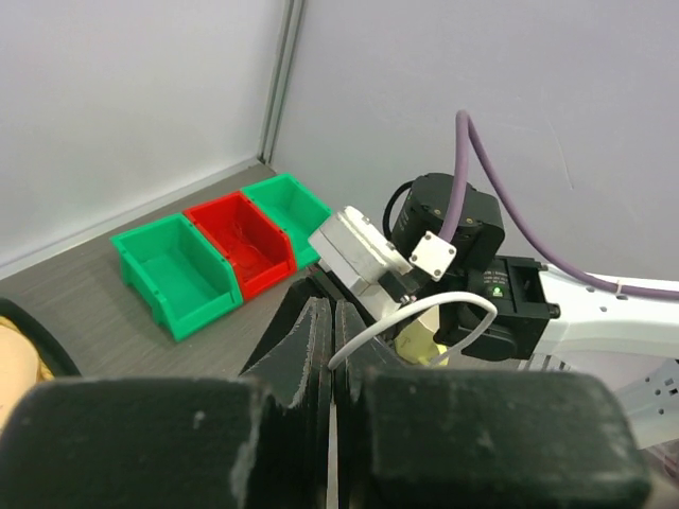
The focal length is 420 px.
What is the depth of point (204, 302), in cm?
67.7
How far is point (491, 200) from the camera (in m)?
0.29
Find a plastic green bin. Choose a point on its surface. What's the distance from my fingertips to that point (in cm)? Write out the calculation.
Where the fingertips would meet: at (331, 307), depth ≈ 14.9 cm
Plastic green bin: at (180, 275), depth ≈ 69.9 cm
Ahead = object depth - fingertip depth = 69.9 - 14.9 = 55.0 cm
Right of the fingertips ≈ -26.5 cm
Down from the fingertips ≈ 1.3 cm
Total distance = sqrt(ahead^2 + right^2 + down^2) = sqrt(55.0^2 + (-26.5)^2 + 1.3^2) = 61.1 cm
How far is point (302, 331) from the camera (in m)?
0.10
